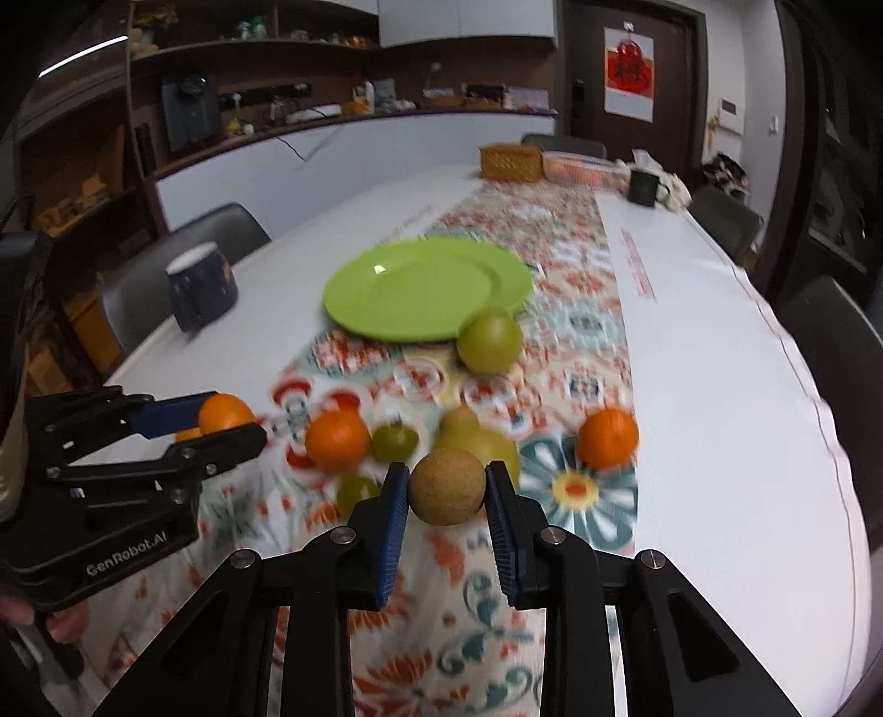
Q: Suppose the brown fruit at (446,488) was accidentally set down in the tangerine at (608,434)'s spot. To return it, should it go right or left in this view?
A: Left
Q: If a slot were cut just big enough for the brown fruit at (446,488) to pass through lying flat, could the green fruit at (489,342) also pass through it?
A: No
Q: Would the brown fruit at (446,488) have to move rightward in the image to sit directly above or below the tangerine at (608,434)?
A: Yes
Q: For a product photo, which of the green fruit at (489,342) or the brown fruit at (446,488) would fit in the smaller light tent?
A: The brown fruit
Q: If someone viewed this photo upside down, would the brown fruit at (446,488) look higher than the green fruit at (489,342) to them?
A: Yes
Q: Which of the tangerine at (608,434) or the brown fruit at (446,488) could the wrist camera touch with a shorter straight move?
A: The brown fruit
